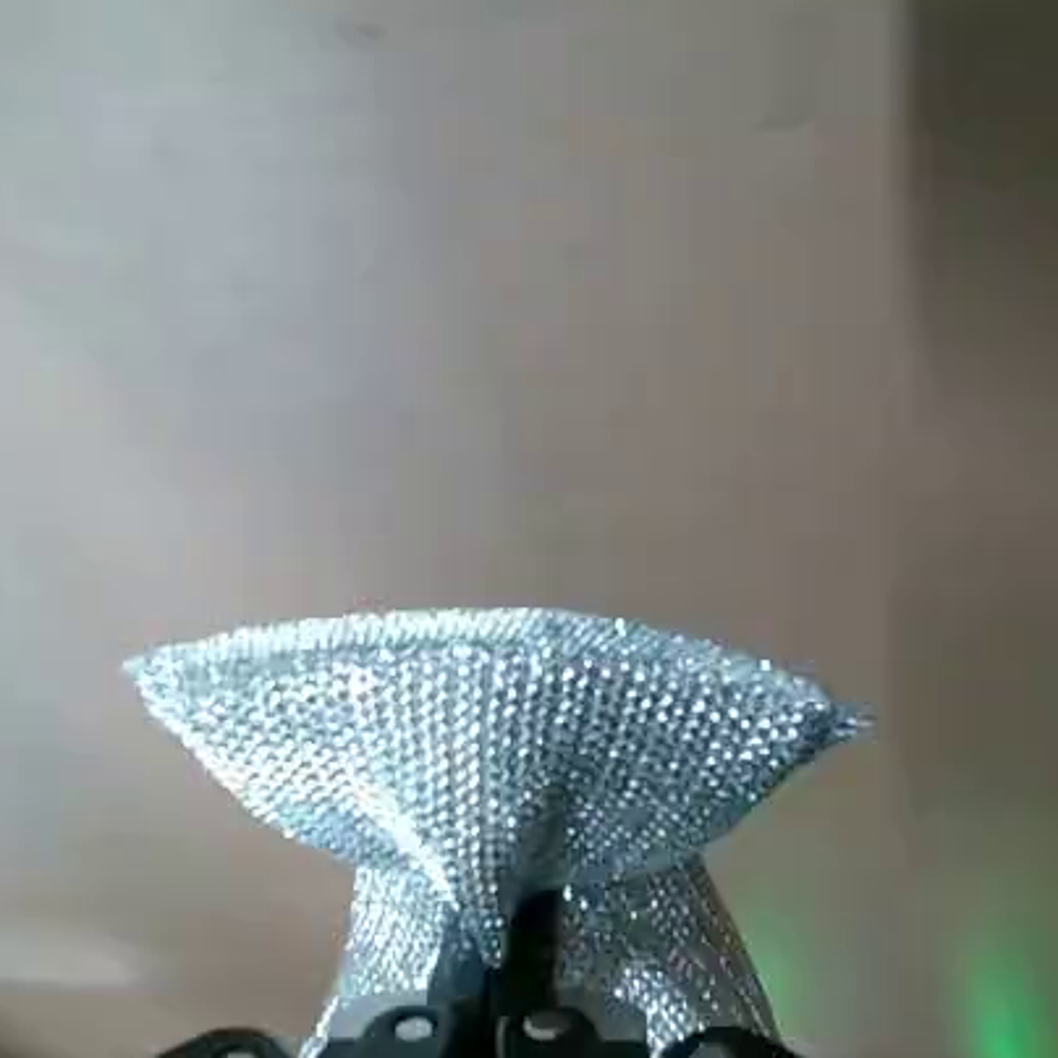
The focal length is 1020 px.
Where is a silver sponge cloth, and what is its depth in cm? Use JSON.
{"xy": [485, 758], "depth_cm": 12.6}
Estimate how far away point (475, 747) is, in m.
0.125
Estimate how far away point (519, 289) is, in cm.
23.5
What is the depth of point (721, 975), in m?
0.147
